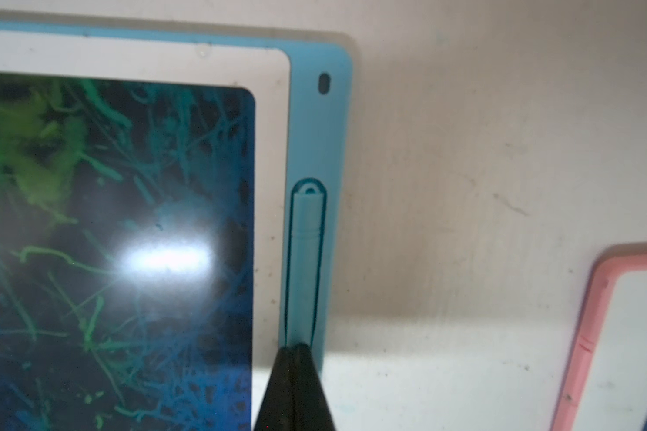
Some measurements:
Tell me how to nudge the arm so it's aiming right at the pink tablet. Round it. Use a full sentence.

The sideways and vertical offset from the gripper's axis to the pink tablet is 11 cm right and 1 cm up.

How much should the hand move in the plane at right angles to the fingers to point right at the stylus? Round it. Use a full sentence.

You point straight at the stylus after moving 1 cm right and 3 cm up.

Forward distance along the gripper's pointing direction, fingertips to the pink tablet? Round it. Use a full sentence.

The axial distance from the jaws to the pink tablet is 1 cm.

